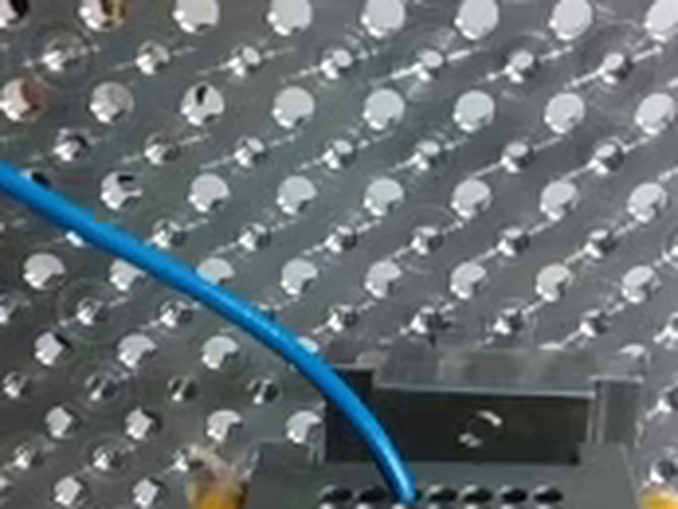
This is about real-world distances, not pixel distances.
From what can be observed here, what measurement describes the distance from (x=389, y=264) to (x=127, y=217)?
6.1cm

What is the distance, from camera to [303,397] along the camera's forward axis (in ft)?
0.948

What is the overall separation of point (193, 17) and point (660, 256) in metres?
0.117

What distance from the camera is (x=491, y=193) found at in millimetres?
268

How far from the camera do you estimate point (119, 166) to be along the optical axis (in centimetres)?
27.4

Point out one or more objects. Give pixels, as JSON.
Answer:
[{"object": "blue cable", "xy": [84, 217]}]

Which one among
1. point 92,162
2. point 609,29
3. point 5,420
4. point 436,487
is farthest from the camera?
point 5,420

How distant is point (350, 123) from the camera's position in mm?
265

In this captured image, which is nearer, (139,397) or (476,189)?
(476,189)

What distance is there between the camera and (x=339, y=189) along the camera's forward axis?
27.1 cm

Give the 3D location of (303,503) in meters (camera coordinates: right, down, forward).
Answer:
(-0.004, 0.030, 0.140)

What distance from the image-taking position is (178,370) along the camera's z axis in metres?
0.290

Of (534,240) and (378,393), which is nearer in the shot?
(378,393)

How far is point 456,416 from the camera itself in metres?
0.161

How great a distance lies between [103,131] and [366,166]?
0.059 metres

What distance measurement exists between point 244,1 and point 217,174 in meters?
0.039

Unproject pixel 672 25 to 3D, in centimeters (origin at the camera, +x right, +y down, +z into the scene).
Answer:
(7.1, -4.9, 25.2)

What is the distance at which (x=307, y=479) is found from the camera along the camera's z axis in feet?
0.475
